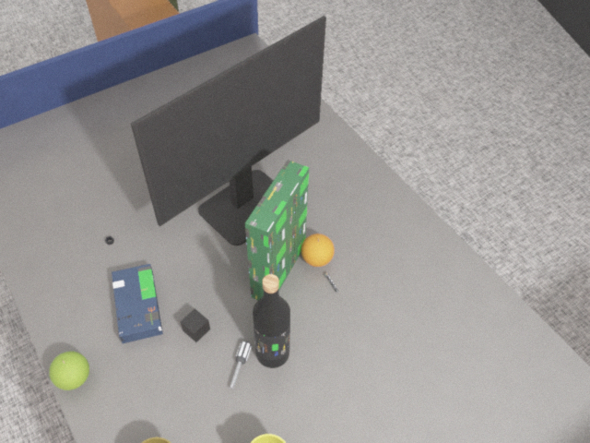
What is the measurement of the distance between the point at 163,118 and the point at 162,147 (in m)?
0.070

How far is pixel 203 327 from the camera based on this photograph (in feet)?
4.467

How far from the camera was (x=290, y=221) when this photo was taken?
1332 millimetres

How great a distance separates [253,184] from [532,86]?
1.943m

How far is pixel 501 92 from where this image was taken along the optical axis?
2.969 metres

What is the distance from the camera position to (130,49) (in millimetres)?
1843

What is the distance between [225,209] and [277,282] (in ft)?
1.692

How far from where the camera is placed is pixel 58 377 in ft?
4.120

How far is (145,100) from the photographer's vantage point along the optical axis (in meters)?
1.865

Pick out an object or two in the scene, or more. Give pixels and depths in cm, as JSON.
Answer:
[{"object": "screwdriver", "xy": [241, 359], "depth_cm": 133.0}, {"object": "block", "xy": [195, 325], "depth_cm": 135.5}]

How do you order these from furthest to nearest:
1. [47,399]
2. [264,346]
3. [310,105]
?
[47,399] → [310,105] → [264,346]

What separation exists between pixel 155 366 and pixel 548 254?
1.684m

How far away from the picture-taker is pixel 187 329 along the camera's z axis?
1355 mm

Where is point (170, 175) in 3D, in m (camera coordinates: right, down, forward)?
(-0.267, -0.098, 1.304)

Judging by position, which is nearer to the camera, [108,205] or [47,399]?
[108,205]

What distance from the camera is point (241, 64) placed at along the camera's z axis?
1251mm

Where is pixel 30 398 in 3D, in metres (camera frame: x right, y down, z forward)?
(-0.871, 0.582, 2.010)

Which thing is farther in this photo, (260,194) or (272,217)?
(260,194)
